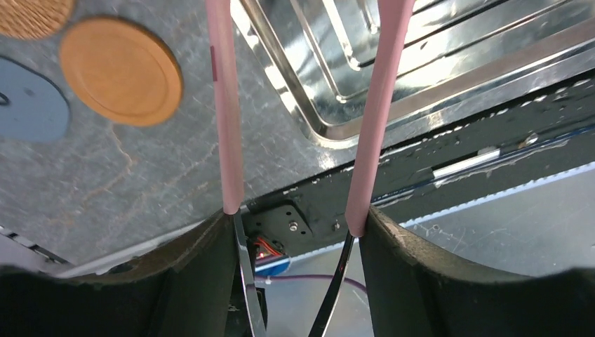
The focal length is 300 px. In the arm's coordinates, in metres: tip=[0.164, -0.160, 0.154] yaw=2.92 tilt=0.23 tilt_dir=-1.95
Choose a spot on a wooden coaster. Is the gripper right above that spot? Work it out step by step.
Wooden coaster: at (121, 69)
Going straight down, the gripper lands at: (293, 94)
Offset right in the image ≈ -0.136 m
Offset up in the image ≈ 0.024 m
Image right, in the arm's axes = (cos(yaw), sin(yaw)) = (cos(2.92), sin(2.92)) = (-0.976, 0.220)
Image up, in the arm's axes = (-sin(yaw), cos(yaw)) = (-0.220, -0.976)
Move = offset right * image right + offset up * image up = -0.136 * (-0.976, 0.220) + 0.024 * (-0.220, -0.976) = (0.127, -0.053) m
Target = tip + move = (0.164, -0.160) + (0.127, -0.053) = (0.291, -0.213) m
Distance to move = sqrt(0.127^2 + (-0.053)^2) = 0.138 m
Lined up (within 0.02 m)? 0.138 >= 0.02, so no
